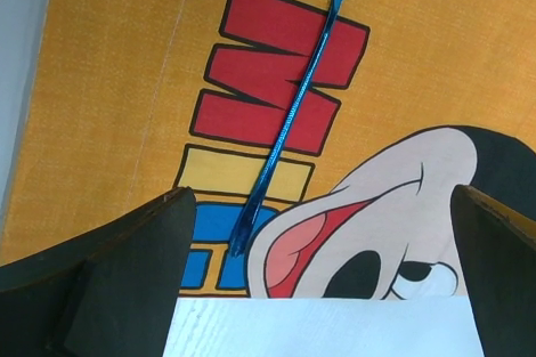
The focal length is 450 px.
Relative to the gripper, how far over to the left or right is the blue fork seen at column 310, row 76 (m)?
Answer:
0.006 metres left.
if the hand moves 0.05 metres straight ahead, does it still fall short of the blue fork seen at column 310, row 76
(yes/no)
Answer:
Yes.
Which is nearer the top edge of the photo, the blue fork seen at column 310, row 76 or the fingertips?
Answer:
The blue fork seen at column 310, row 76.
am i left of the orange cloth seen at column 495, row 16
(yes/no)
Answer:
Yes.
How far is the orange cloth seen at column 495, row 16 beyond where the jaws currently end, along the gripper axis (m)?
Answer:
Roughly 0.136 metres.
